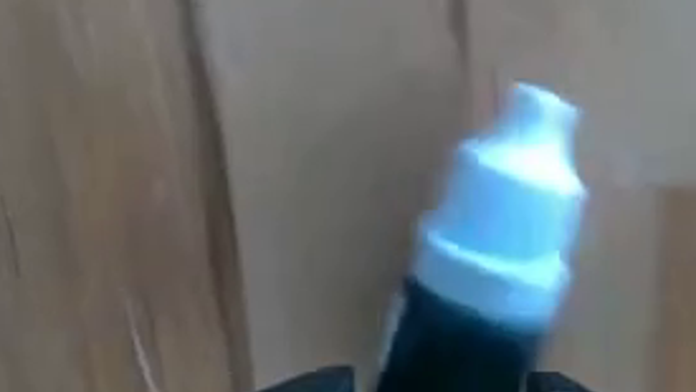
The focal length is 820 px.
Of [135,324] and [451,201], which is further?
[135,324]

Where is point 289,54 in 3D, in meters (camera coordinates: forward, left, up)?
(0.110, 0.008, 0.018)

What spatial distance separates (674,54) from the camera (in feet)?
0.337

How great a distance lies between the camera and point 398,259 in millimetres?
115

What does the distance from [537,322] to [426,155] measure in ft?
0.087

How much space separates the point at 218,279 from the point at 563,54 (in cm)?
5.7

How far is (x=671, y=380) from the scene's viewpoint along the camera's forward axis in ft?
0.370

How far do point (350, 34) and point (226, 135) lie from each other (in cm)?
2.2

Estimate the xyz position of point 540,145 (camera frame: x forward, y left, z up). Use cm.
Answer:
(10.1, -2.3, 0.6)

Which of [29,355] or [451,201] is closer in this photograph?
[451,201]

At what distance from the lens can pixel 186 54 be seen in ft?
0.370

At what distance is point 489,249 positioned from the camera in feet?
0.327

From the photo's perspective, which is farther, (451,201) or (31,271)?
(31,271)

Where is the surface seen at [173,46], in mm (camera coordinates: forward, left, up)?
(113, 23, 20)

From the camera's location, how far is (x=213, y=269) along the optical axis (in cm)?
12.0

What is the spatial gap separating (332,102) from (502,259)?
3.1 centimetres

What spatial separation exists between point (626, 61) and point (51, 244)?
0.084 meters

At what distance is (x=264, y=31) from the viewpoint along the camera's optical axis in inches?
4.34

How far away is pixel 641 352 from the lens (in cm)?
11.3

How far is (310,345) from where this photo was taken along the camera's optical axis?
0.120m
